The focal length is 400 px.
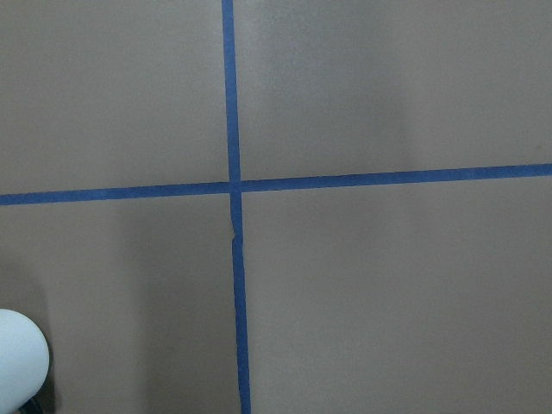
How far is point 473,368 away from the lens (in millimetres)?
339

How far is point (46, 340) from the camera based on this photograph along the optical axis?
358 millimetres

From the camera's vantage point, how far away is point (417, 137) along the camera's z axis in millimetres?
343

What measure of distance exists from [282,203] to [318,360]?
0.457ft

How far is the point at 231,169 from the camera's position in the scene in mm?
350

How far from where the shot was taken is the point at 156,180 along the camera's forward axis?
13.90 inches

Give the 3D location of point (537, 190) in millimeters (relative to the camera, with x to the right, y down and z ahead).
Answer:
(222, -13, 338)

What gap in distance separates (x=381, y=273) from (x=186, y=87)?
0.236m

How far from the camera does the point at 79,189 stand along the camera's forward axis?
1.169 ft

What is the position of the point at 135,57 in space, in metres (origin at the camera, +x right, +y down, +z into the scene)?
(-0.126, -0.132, 0.355)

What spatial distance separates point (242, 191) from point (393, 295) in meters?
0.158

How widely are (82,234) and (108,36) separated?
0.178 metres

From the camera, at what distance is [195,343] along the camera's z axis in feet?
1.148

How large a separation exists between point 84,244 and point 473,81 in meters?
0.369

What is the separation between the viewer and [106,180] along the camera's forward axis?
0.355 meters

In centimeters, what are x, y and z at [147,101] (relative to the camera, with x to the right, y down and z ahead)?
(-11.5, -9.3, 35.4)

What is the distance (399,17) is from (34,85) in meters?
0.330

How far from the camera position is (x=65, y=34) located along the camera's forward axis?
35.9 cm
